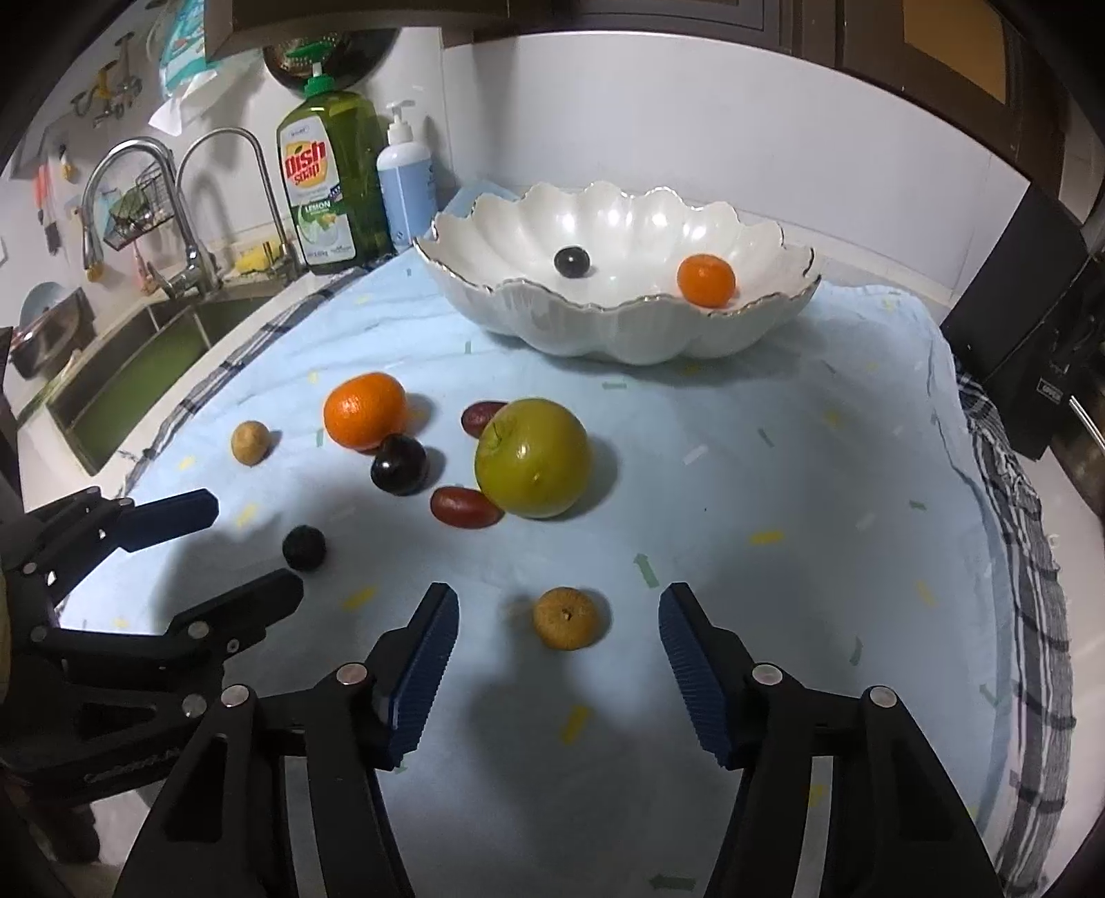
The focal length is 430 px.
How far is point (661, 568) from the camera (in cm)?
16.1
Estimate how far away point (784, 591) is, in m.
0.150
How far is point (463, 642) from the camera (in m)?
0.144
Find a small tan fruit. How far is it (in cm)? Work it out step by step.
Location: (567, 617)
Opposite edges: (545, 592), (590, 646)
Size in the image = sqrt((590 - 545)^2 + (646 - 592)^2) = 70 px
Real size: about 2.4 cm
Depth = focal length * real size / size in the image = 430 * 2.4 / 70 = 14.7 cm
